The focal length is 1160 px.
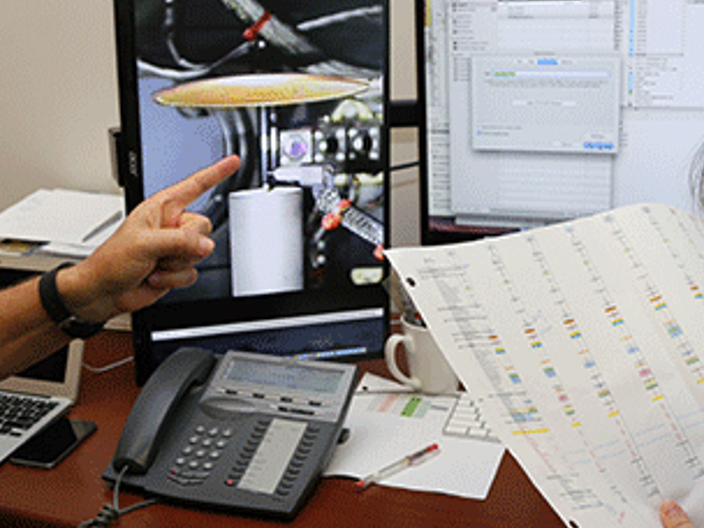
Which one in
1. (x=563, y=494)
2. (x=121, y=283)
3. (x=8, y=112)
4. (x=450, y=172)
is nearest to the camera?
(x=563, y=494)

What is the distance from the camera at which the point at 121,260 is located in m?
1.26

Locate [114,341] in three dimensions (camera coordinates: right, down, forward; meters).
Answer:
(-0.35, 0.11, 1.68)

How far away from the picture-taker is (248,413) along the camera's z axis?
4.28 feet

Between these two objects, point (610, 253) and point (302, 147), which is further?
point (302, 147)

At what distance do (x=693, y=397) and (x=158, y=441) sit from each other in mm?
556

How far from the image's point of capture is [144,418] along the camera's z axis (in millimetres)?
1271

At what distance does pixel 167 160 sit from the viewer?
1.45 meters

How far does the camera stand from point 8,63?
6.49 ft

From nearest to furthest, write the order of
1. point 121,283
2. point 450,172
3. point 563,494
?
1. point 563,494
2. point 121,283
3. point 450,172

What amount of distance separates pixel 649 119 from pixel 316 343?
0.51 m

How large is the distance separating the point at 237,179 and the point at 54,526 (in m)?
0.52

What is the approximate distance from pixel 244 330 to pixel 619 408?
621 millimetres

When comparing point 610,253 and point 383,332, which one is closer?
point 610,253

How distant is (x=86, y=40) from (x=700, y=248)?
115cm

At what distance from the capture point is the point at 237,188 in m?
1.48

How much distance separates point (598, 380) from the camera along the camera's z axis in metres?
1.06

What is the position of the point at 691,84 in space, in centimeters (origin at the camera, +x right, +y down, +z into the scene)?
(40, -21, 142)

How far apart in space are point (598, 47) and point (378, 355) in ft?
1.60

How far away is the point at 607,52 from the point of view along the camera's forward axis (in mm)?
1431

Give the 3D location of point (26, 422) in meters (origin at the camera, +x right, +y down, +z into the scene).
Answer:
(-0.39, 0.19, 1.37)

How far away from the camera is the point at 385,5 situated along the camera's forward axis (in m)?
1.47
